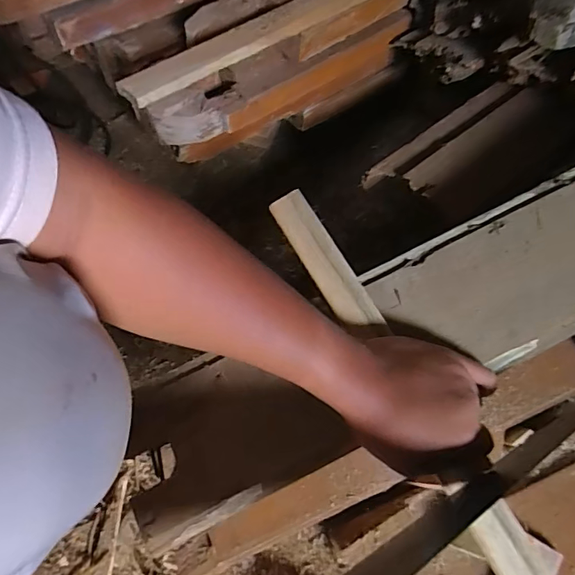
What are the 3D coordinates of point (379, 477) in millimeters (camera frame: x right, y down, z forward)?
(91, 188, 452)

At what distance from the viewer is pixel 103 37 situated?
55.9 cm

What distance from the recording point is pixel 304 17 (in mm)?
525

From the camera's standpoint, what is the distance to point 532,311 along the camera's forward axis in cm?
40.3

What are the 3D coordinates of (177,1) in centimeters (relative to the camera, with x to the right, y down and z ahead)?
(-14.1, -36.7, 58.5)

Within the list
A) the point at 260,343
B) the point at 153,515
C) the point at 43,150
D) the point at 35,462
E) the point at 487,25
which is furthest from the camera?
the point at 487,25

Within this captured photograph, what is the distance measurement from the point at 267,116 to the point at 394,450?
463 mm

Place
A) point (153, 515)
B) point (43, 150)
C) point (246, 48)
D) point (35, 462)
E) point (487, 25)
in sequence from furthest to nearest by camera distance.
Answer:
point (487, 25) → point (246, 48) → point (153, 515) → point (43, 150) → point (35, 462)

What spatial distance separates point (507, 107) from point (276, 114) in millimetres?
298

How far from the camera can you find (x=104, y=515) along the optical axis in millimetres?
495

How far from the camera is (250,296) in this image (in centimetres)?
30.1

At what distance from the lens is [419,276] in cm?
42.4

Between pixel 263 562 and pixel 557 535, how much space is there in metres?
0.30

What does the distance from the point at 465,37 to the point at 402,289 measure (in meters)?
0.40

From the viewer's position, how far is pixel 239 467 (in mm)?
392

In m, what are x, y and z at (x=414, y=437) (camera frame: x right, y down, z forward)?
(0.092, 0.109, 0.332)

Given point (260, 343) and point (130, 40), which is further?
point (130, 40)

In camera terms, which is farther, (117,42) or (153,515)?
(117,42)

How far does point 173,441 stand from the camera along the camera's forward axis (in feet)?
1.33

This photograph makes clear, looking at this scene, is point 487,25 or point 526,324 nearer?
point 526,324

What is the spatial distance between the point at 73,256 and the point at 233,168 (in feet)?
1.86

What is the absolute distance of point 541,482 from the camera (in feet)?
1.50

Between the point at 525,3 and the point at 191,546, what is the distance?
703 mm
